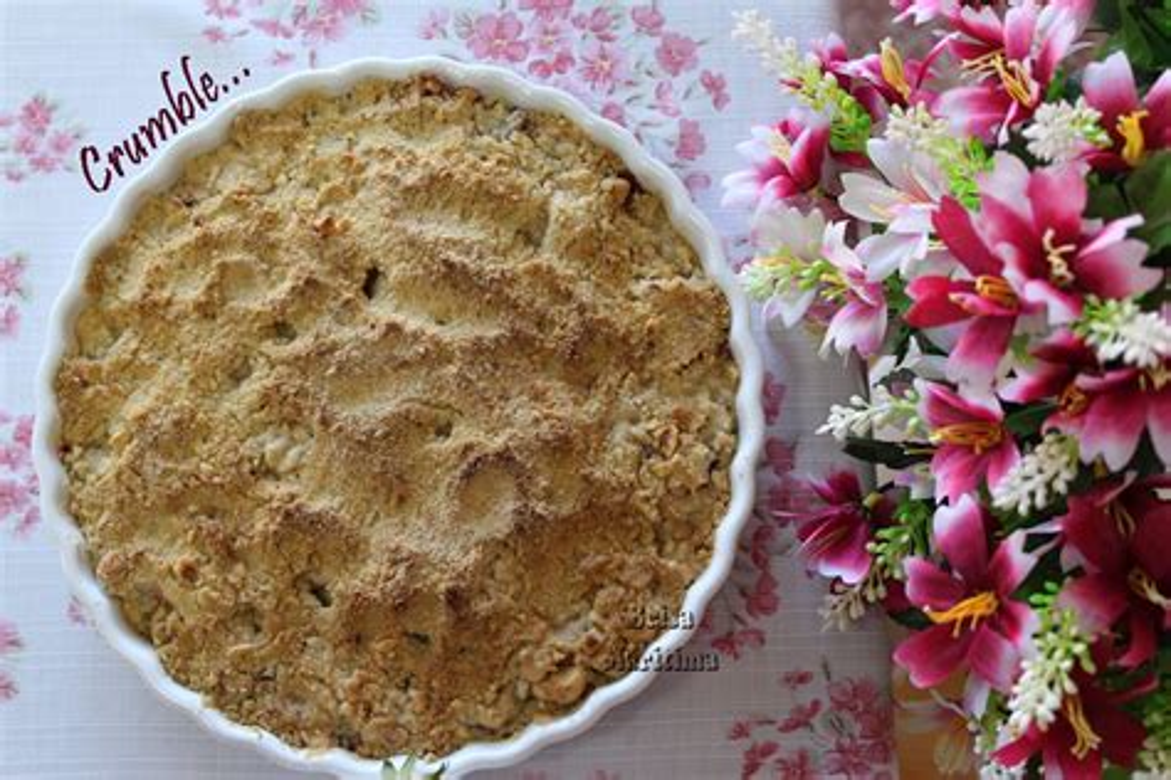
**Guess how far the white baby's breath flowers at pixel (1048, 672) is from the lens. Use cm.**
About 73.9 cm

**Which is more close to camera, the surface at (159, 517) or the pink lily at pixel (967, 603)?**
The pink lily at pixel (967, 603)

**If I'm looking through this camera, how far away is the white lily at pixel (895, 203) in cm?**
About 81.9 cm

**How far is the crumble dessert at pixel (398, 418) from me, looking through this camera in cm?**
About 92.1 cm

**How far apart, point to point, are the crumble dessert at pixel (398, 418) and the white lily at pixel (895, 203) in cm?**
About 22.6 cm

